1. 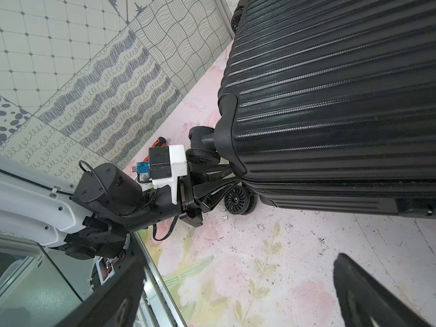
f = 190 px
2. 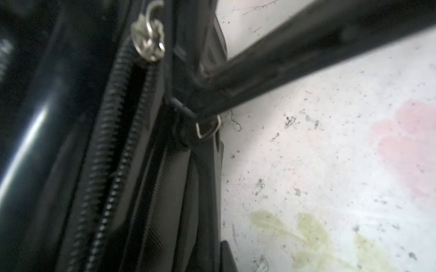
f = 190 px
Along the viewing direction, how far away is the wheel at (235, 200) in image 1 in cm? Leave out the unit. 39.9
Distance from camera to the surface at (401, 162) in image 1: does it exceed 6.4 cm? yes
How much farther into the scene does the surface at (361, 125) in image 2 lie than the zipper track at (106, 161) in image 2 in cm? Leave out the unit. 8.1
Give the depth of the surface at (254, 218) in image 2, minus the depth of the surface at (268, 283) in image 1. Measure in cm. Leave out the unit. -17.3
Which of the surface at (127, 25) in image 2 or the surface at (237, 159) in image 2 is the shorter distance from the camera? surface at (127, 25) in image 2
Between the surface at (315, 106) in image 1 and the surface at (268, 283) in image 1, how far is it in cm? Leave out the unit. 27.7
